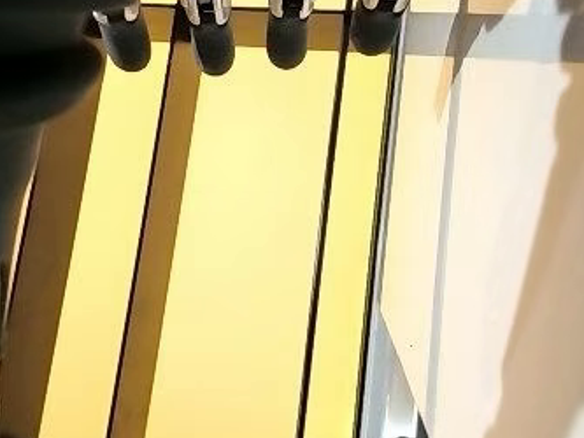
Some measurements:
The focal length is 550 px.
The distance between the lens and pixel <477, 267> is 16 centimetres.
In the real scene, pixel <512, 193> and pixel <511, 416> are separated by 5 centimetres, point to point.
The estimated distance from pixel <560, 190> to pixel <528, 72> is 4 centimetres.
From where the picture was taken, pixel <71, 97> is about 6 centimetres away.
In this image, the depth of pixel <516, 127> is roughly 14 centimetres.
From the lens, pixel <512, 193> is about 14 centimetres away.
